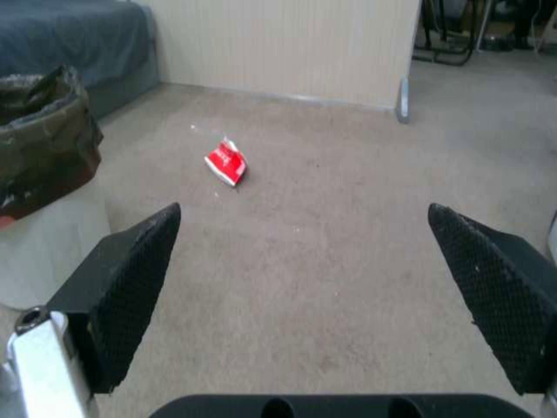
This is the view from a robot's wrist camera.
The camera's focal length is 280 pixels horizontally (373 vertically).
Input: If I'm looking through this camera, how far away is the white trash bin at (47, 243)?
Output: Depth: 49.4 cm.
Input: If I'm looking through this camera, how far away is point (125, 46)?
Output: Depth: 124.7 cm.
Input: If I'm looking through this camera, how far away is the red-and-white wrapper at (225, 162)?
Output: Depth: 91.4 cm.
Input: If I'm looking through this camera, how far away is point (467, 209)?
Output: Depth: 79.7 cm.
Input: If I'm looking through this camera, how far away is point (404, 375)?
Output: Depth: 45.7 cm.
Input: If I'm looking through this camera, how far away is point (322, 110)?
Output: Depth: 136.0 cm.
